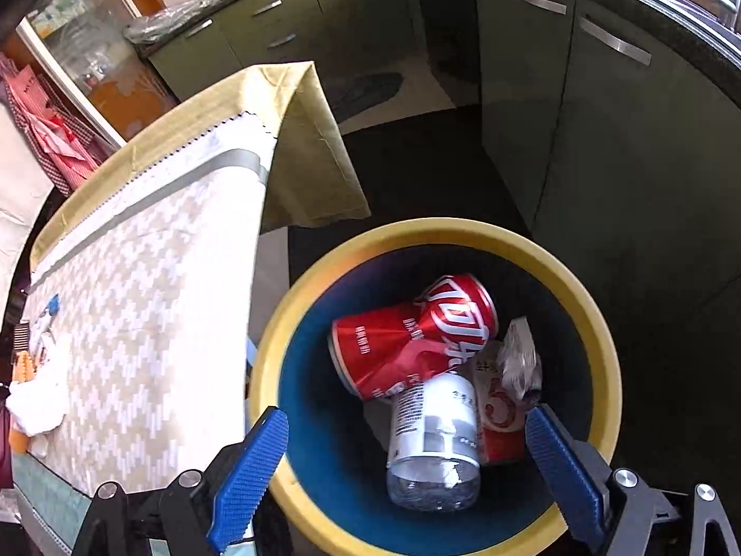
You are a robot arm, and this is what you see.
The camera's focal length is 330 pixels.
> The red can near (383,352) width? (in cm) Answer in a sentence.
The red can near (383,352) is approximately 5.3 centimetres in width.
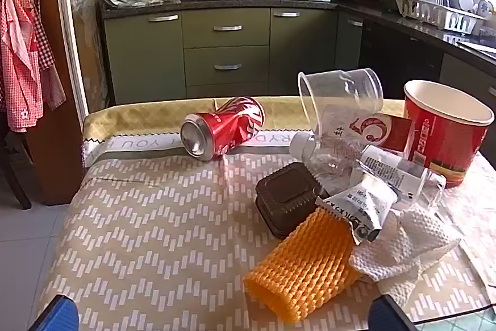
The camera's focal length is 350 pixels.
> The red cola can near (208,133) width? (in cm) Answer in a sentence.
The red cola can near (208,133) is approximately 5.2 centimetres in width.
